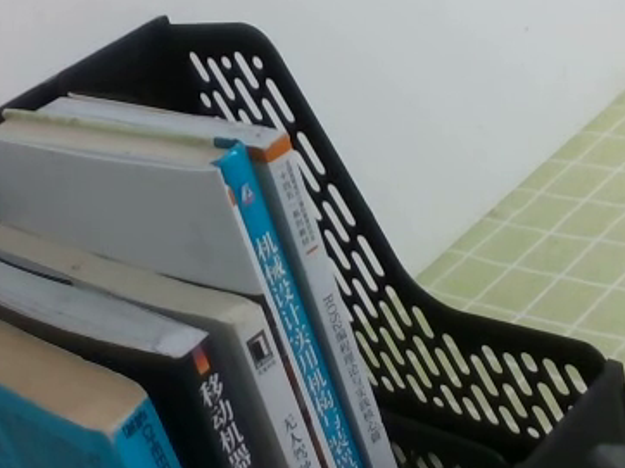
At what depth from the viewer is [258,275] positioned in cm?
33.8

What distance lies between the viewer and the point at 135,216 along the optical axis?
0.368 meters

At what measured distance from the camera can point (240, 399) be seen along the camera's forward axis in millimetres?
339

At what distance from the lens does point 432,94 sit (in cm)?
78.0

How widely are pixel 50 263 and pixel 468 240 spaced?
467mm

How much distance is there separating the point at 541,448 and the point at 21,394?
23.1 cm

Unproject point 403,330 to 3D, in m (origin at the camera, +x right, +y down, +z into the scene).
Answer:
(0.052, 0.055, 0.601)

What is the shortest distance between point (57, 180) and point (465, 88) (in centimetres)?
46.9

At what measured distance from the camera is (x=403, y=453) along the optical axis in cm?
52.4

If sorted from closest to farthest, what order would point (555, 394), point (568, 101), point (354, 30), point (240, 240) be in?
point (240, 240) < point (555, 394) < point (354, 30) < point (568, 101)

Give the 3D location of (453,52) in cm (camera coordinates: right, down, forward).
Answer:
(10.4, -13.4, 78.9)

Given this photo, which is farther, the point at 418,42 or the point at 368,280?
the point at 418,42

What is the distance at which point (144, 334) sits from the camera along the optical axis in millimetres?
339

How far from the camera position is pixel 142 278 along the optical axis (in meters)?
0.375

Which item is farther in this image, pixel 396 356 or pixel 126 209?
pixel 396 356

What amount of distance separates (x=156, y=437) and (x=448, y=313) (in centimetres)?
26.8

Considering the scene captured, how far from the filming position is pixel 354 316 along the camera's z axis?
0.623 m

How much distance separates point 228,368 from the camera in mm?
335

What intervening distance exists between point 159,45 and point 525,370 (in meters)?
0.268

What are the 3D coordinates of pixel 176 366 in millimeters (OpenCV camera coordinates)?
(-42, 41, 322)

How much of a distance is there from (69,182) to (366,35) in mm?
372

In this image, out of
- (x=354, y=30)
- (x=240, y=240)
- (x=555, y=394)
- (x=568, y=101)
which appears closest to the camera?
(x=240, y=240)
